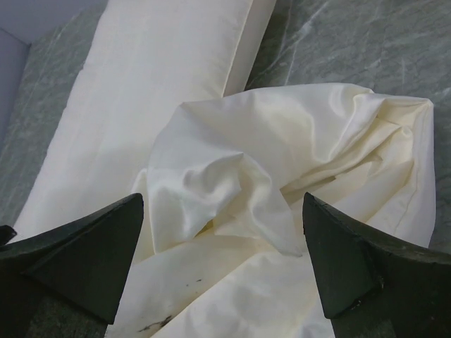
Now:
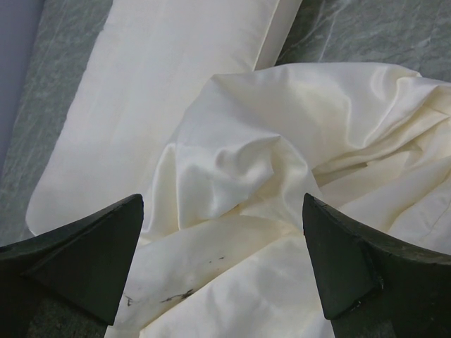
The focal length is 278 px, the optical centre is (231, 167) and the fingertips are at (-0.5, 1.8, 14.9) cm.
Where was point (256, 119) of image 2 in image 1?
[221, 140]
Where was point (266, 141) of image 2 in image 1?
[230, 159]
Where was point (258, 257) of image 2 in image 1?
[234, 276]
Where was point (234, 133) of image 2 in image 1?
[200, 154]
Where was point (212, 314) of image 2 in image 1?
out of view
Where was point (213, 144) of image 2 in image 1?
[180, 166]
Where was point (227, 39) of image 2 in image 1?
[197, 71]
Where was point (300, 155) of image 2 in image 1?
[264, 170]
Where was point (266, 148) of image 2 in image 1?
[232, 167]
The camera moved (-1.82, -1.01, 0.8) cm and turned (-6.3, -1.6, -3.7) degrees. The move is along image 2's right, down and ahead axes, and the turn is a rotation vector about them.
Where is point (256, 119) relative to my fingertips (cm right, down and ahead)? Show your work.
In image 1: (221, 140)
Lens distortion: small
Without the rotation = (221, 140) rotated by (6.3, 1.6, 3.7) degrees = (231, 108)
Shift in x = 231 − 256 = -25 px
Pixels from centre = 231 − 231 = 0 px
Depth = (focal length × move right − pixels from centre × move ahead) ÷ shift = (278 × (-1.82) − 0 × 0.8) ÷ (-25) = (-505.96 − 0) ÷ (-25) = -505.96 ÷ (-25) = 20.2 cm
Right of the camera = (x − centre x) × depth ÷ focal length = (256 − 231) × 20.2 ÷ 278 = 1.8 cm
Down from the camera = (y − centre y) × depth ÷ focal length = (119 − 167) × 20.2 ÷ 278 = -3.5 cm
Offset = (right, down, depth) − fingertips = (1.8, -3.5, 20.2) − (-0.5, 1.8, 14.9) = (2.3, -5.3, 5.3) cm
Would closing now pinch that exact spot? no
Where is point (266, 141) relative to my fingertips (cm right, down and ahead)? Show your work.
In image 1: (230, 159)
Lens distortion: small
Without the rotation = (230, 159) rotated by (6.3, 1.6, 3.7) degrees = (239, 128)
Shift in x = 239 − 266 = -27 px
Pixels from centre = 239 − 231 = 8 px
Depth = (focal length × move right − pixels from centre × move ahead) ÷ shift = (278 × (-1.82) − 8 × 0.8) ÷ (-27) = (-505.96 − 6.4) ÷ (-27) = -512.36 ÷ (-27) = 19.0 cm
Right of the camera = (x − centre x) × depth ÷ focal length = (266 − 231) × 19.0 ÷ 278 = 2.4 cm
Down from the camera = (y − centre y) × depth ÷ focal length = (141 − 167) × 19.0 ÷ 278 = -1.8 cm
Offset = (right, down, depth) − fingertips = (2.4, -1.8, 19.0) − (-0.5, 1.8, 14.9) = (2.9, -3.6, 4.1) cm
Would closing now pinch that exact spot? no
